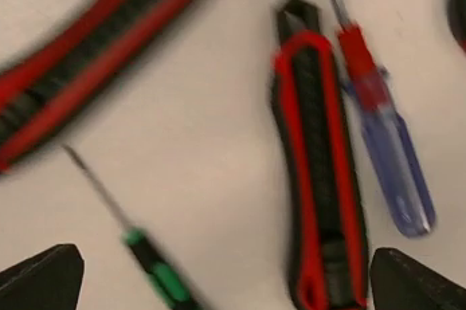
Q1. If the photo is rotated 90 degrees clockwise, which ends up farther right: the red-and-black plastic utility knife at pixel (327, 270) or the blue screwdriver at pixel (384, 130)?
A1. the blue screwdriver

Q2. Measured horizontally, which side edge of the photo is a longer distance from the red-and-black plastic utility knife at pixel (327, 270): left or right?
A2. left

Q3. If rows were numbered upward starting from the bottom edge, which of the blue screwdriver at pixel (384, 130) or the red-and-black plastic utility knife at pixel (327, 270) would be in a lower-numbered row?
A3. the red-and-black plastic utility knife

